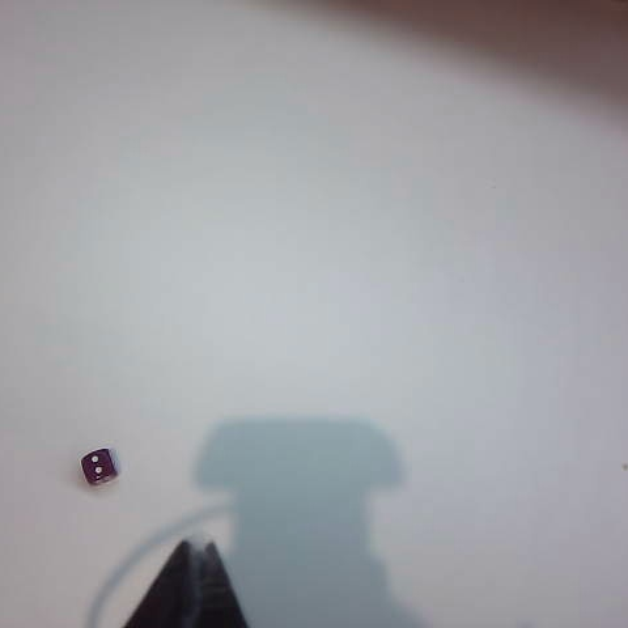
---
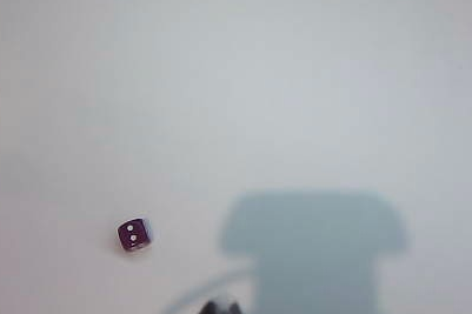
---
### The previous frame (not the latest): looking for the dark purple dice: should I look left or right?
left

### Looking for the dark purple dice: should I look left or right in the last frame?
left

